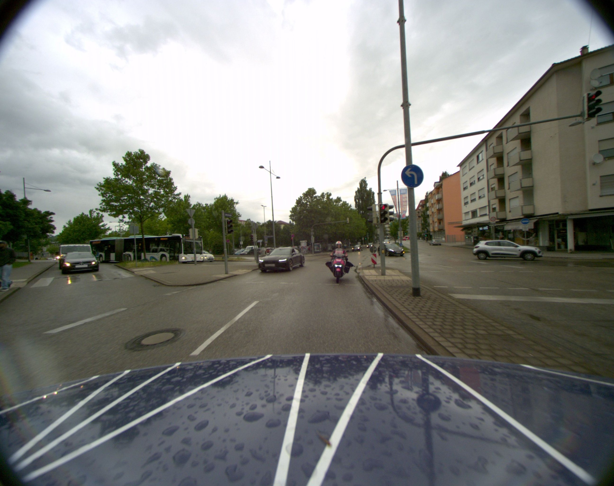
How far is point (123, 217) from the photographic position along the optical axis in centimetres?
1698

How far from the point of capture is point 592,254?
690 inches

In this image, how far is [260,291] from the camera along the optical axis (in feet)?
26.1

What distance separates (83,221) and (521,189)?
70935 millimetres

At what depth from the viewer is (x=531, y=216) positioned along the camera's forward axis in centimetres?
2371

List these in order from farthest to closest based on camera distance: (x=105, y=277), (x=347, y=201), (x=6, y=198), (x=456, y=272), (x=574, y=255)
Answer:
(x=347, y=201) > (x=6, y=198) > (x=574, y=255) > (x=105, y=277) > (x=456, y=272)

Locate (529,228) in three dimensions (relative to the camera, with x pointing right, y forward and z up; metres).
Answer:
(22.14, 21.60, 1.71)

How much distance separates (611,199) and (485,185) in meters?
18.0

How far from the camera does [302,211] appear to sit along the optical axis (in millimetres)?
41964

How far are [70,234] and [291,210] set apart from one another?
49894 mm

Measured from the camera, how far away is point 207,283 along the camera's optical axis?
9587mm

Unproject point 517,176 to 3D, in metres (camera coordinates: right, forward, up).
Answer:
(24.74, 25.44, 8.15)

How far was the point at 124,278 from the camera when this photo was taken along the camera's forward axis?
39.0 ft

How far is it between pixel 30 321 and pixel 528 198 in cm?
3740

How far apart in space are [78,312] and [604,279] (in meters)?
17.3

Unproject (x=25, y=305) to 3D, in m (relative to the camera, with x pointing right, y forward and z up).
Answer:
(-8.98, 6.85, -1.90)

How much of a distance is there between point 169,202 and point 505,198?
41.0 metres

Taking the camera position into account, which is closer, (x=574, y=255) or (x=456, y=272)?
(x=456, y=272)

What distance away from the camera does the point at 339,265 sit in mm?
9403

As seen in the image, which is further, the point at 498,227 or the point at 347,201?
the point at 347,201

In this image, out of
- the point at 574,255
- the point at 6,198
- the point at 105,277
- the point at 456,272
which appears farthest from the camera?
the point at 6,198

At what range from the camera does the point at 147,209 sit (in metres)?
18.4

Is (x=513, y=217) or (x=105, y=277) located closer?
(x=105, y=277)
